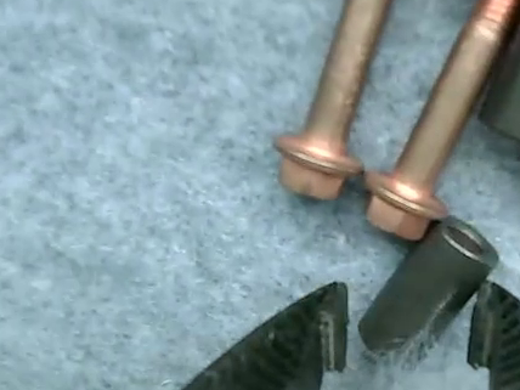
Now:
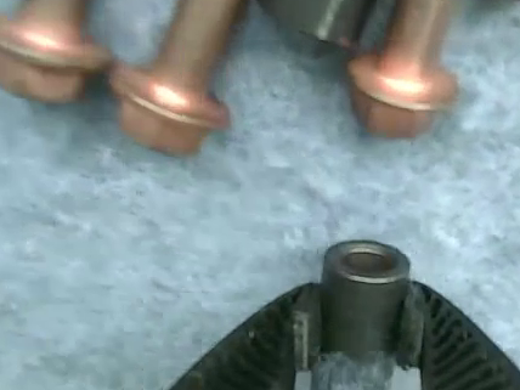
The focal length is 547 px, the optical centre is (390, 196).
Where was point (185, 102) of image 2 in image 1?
[418, 197]
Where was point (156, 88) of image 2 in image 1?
[397, 186]
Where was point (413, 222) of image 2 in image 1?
out of view
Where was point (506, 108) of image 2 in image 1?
out of view
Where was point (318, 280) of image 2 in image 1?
hidden
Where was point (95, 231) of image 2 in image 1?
hidden
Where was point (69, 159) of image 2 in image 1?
[313, 245]
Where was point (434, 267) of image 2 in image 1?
out of view
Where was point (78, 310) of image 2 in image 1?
hidden
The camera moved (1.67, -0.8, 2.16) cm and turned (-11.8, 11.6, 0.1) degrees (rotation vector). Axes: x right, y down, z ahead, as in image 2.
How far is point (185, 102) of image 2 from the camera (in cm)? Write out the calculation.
Match in image 1: (418, 197)
Lens distortion: small
With the camera's turn undone = (418, 197) rotated by (11.8, -11.6, -0.1) degrees = (305, 82)
Shift in x = 305 − 185 = 120 px
Pixels from centre = 305 − 390 = -85 px
Depth = (focal length × move right − pixels from centre × move ahead) ÷ shift = (547 × 1.67 − (-85) × 2.16) ÷ 120 = (913.49 − (-183.6)) ÷ 120 = 1097.09 ÷ 120 = 9.1 cm
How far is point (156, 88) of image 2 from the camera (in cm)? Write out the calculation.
Match in image 1: (397, 186)
Lens distortion: small
With the camera's turn undone = (397, 186) rotated by (11.8, -11.6, -0.1) degrees = (283, 70)
Shift in x = 283 − 156 = 127 px
Pixels from centre = 283 − 390 = -107 px
Depth = (focal length × move right − pixels from centre × move ahead) ÷ shift = (547 × 1.67 − (-107) × 2.16) ÷ 127 = (913.49 − (-231.12)) ÷ 127 = 1144.61 ÷ 127 = 9.0 cm
